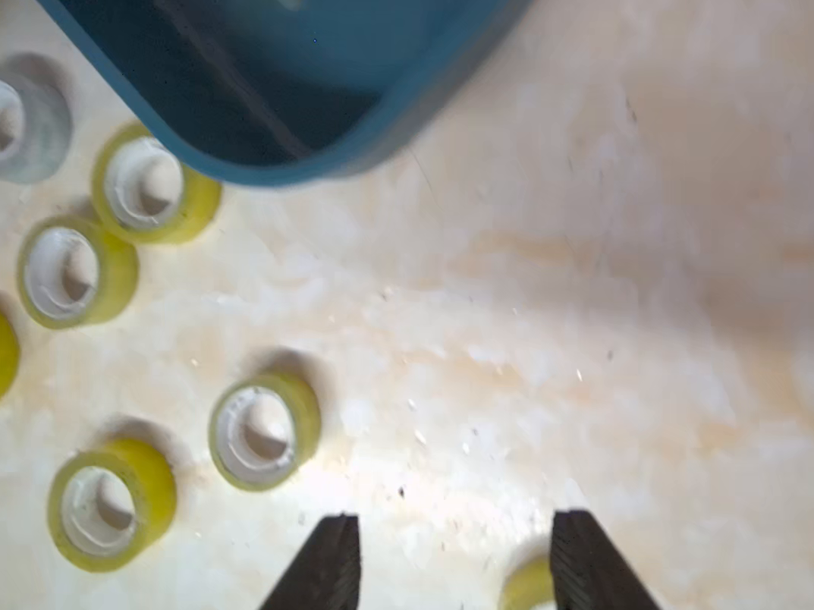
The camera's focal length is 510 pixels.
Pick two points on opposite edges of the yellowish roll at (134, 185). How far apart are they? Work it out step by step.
Physical size ~ 5.2 cm
Endpoints: (98, 158), (198, 233)
Size in pixels = sqrt((198 - 98)**2 + (233 - 158)**2) = 125 px
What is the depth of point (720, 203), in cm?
20.5
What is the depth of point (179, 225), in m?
0.215
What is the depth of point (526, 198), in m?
0.214
